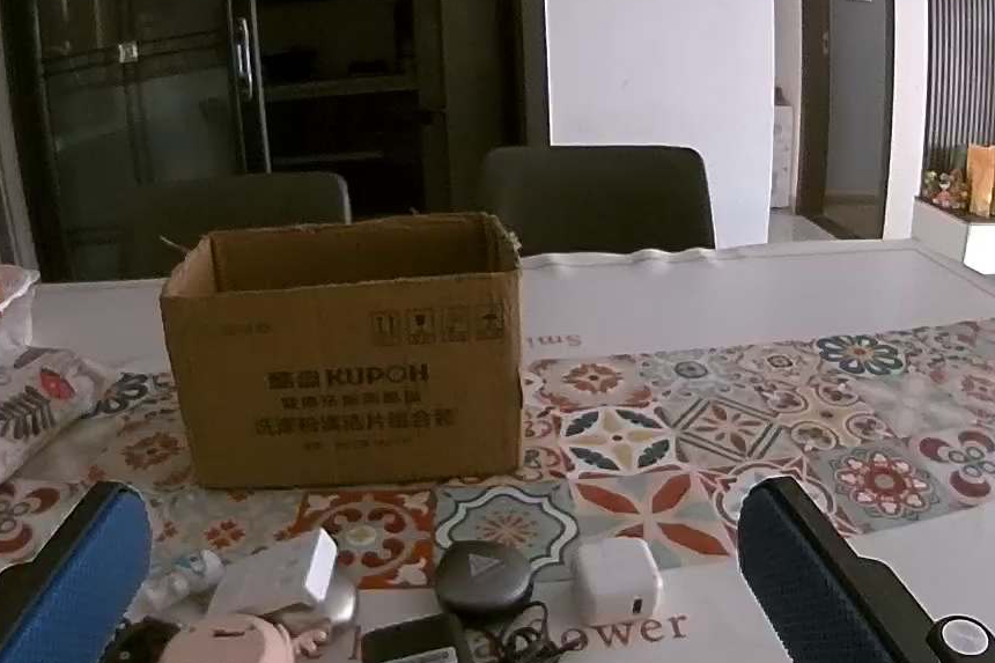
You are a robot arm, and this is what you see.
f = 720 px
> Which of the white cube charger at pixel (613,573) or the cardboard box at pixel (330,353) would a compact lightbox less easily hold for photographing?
The cardboard box
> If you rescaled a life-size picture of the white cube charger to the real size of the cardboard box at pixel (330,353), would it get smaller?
No
